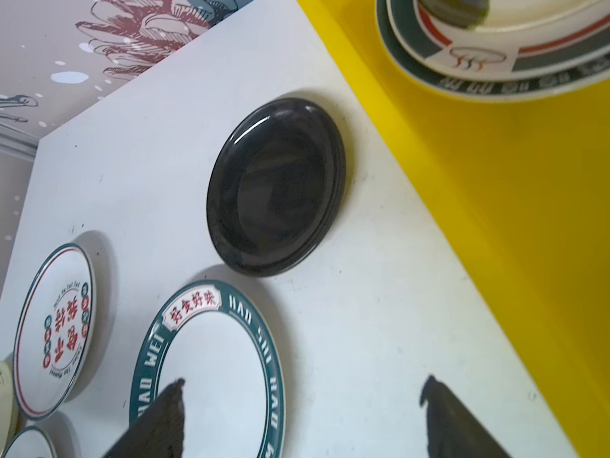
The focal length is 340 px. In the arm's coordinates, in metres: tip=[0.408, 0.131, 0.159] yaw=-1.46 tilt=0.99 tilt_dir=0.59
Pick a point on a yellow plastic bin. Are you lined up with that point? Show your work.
Yellow plastic bin: pixel (608, 200)
Where the gripper would land if lowered vertically: (436, 370)
Offset right in the picture ~ 0.098 m
Offset up in the picture ~ 0.076 m
Picture right, in the arm's axes = (cos(yaw), sin(yaw)) = (cos(-1.46), sin(-1.46)) = (0.111, -0.994)
Picture up, in the arm's axes = (-sin(yaw), cos(yaw)) = (0.994, 0.111)
Move = offset right * picture right + offset up * picture up = 0.098 * (0.111, -0.994) + 0.076 * (0.994, 0.111) = (0.086, -0.089) m
Goal = tip + move = (0.408, 0.131) + (0.086, -0.089) = (0.494, 0.042) m
Length of the move = sqrt(0.086**2 + (-0.089)**2) = 0.124 m
Lined up (within 0.02 m)? 0.124 >= 0.02, so no
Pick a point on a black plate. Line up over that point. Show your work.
Black plate: pixel (275, 191)
Where the gripper would land if lowered vertically: (436, 370)
Offset right in the picture ~ -0.120 m
Offset up in the picture ~ 0.133 m
Picture right, in the arm's axes = (cos(yaw), sin(yaw)) = (cos(-1.46), sin(-1.46)) = (0.111, -0.994)
Picture up, in the arm's axes = (-sin(yaw), cos(yaw)) = (0.994, 0.111)
Move = offset right * picture right + offset up * picture up = -0.120 * (0.111, -0.994) + 0.133 * (0.994, 0.111) = (0.119, 0.134) m
Goal = tip + move = (0.408, 0.131) + (0.119, 0.134) = (0.527, 0.265) m
Length of the move = sqrt(0.119**2 + 0.134**2) = 0.179 m
Lined up to begin with (within 0.02 m)? 0.179 >= 0.02, so no
